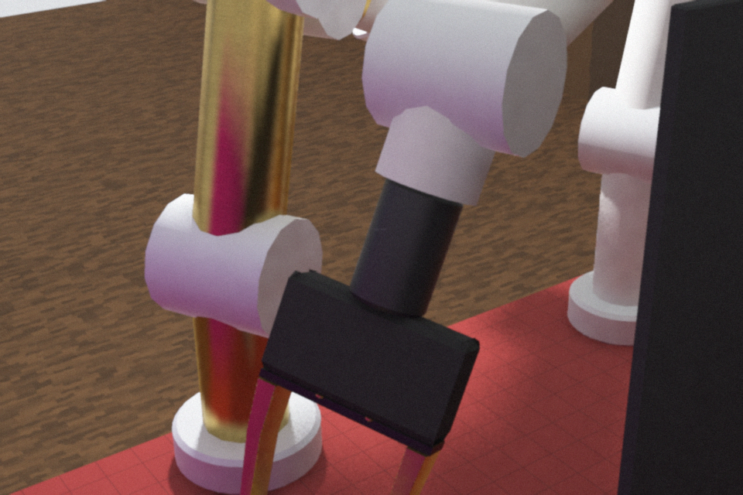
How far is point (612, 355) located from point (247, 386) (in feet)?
1.270

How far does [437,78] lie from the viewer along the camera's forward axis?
23.55 inches

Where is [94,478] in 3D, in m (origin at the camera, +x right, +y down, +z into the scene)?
(-0.229, 0.191, 0.914)

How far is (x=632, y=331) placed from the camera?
3.527ft

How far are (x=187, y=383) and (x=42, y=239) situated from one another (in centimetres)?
85.3

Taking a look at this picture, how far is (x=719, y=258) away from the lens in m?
0.467

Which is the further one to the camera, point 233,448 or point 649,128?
point 649,128

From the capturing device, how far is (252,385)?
0.875 meters

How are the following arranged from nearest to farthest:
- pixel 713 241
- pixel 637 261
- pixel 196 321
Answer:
pixel 713 241
pixel 196 321
pixel 637 261

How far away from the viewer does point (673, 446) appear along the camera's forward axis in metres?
0.504

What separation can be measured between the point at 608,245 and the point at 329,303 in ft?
1.609

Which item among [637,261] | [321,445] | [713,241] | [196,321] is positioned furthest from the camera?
[637,261]

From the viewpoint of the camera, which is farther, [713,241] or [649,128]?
[649,128]

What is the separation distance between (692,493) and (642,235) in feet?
1.816

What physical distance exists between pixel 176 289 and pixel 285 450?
16.1 centimetres

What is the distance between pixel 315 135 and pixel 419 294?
302.6 centimetres

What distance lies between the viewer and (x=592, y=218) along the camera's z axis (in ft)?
9.959

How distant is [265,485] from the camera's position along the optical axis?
0.696 meters

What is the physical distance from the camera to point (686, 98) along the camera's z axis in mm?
420

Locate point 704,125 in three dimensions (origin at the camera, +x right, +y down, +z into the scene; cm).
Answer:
(13.0, -4.7, 43.0)

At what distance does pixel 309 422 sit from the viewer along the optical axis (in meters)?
0.921

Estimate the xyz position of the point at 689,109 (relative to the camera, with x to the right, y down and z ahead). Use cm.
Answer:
(12.2, -5.3, 42.3)
